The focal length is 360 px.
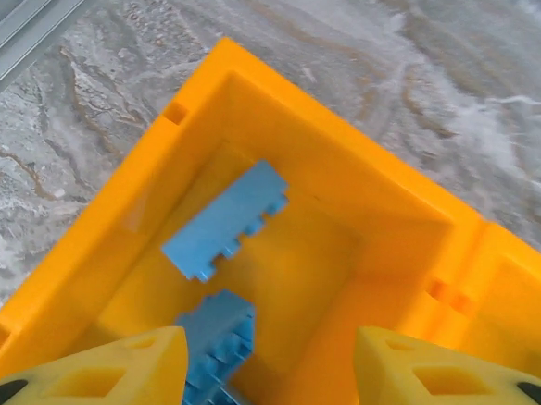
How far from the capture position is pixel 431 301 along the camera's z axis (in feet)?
0.419

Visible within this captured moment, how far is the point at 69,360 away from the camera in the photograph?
2.74 inches

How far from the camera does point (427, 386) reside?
0.069 metres

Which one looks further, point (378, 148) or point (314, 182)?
point (314, 182)

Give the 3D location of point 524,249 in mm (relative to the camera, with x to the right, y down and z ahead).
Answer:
(97, 18, 138)

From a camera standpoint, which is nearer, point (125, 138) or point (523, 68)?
point (125, 138)

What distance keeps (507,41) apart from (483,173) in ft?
0.328

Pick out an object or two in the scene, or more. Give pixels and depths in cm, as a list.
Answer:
- orange plastic bin (270, 90): 13.4 cm
- blue brick (216, 347): 14.4 cm

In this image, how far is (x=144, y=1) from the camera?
0.215 metres

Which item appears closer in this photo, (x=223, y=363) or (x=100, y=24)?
(x=223, y=363)

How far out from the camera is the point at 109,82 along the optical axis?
0.204 metres

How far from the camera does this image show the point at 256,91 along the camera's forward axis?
13.5 centimetres

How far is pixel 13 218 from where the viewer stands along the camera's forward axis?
0.600 feet

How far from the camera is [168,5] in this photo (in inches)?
8.57

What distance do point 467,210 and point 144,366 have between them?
4.86 inches

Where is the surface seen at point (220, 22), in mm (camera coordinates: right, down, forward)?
(-30, -109, 221)

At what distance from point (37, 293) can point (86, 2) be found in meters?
0.186

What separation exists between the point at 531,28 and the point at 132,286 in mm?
313
